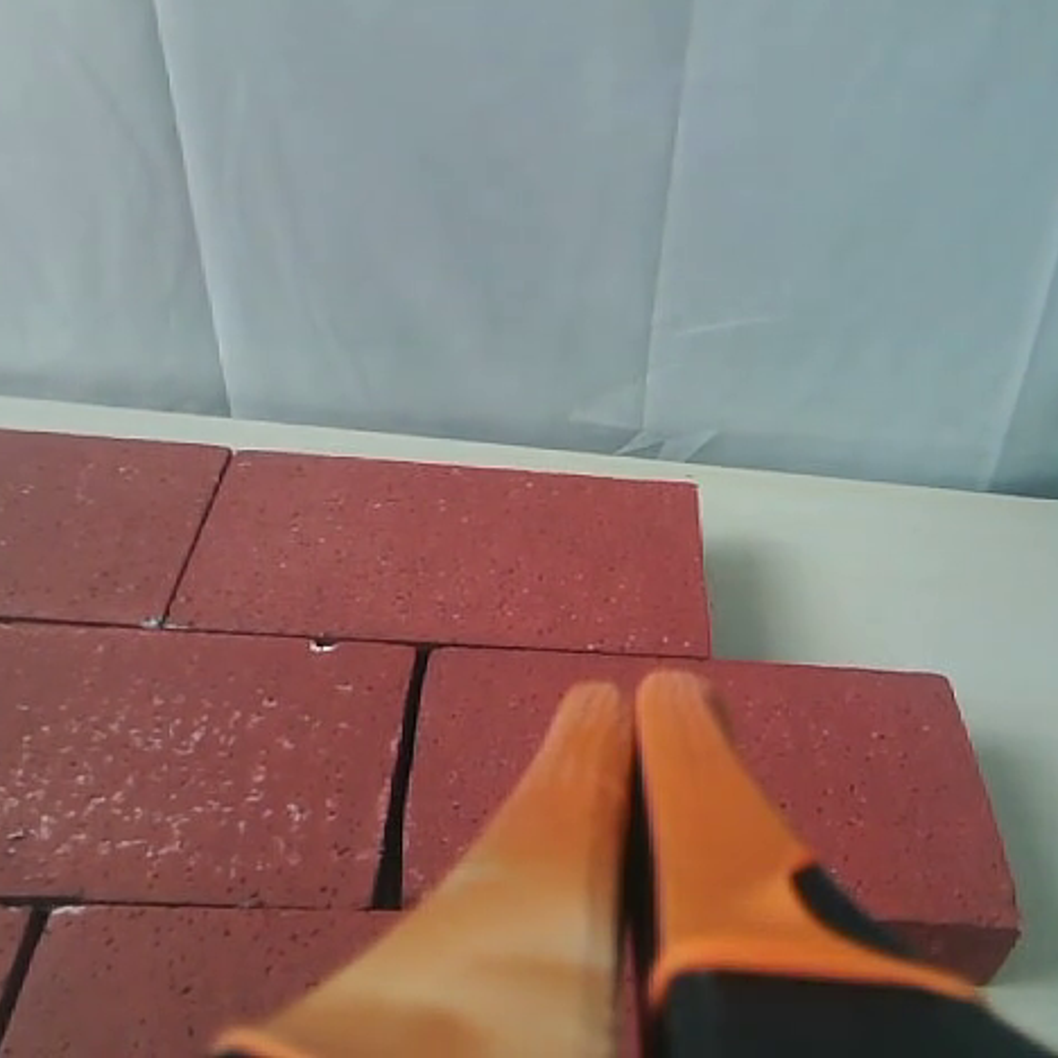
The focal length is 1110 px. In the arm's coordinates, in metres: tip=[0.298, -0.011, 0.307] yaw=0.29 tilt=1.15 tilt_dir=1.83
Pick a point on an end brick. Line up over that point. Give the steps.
End brick: at (828, 756)
Going straight down, the gripper lands: below the image
Gap right in the image ≈ 0.105 m
Gap up in the image ≈ 0.185 m
Image right, in the arm's axes = (cos(yaw), sin(yaw)) = (cos(0.29), sin(0.29)) = (0.958, 0.286)
Image up, in the arm's axes = (-sin(yaw), cos(yaw)) = (-0.286, 0.958)
Move = gap right × image right + gap up × image up = 0.105 × (0.958, 0.286) + 0.185 × (-0.286, 0.958) = (0.048, 0.207) m
Goal = tip + move = (0.298, -0.011) + (0.048, 0.207) = (0.346, 0.196) m
Distance to move = √(0.048² + 0.207²) = 0.212 m
Lined up to begin with (within 0.02 m)? 0.212 ≥ 0.02, so no
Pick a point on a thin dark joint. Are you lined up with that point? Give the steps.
Thin dark joint: at (403, 769)
Going straight down, the gripper lands: below the image
Gap right in the image ≈ -0.068 m
Gap up in the image ≈ 0.170 m
Image right, in the arm's axes = (cos(yaw), sin(yaw)) = (cos(0.29), sin(0.29)) = (0.958, 0.286)
Image up, in the arm's axes = (-sin(yaw), cos(yaw)) = (-0.286, 0.958)
Move = gap right × image right + gap up × image up = -0.068 × (0.958, 0.286) + 0.170 × (-0.286, 0.958) = (-0.114, 0.143) m
Goal = tip + move = (0.298, -0.011) + (-0.114, 0.143) = (0.184, 0.132) m
Distance to move = √((-0.114)² + 0.143²) = 0.183 m
Lined up (within 0.02 m)? 0.183 ≥ 0.02, so no
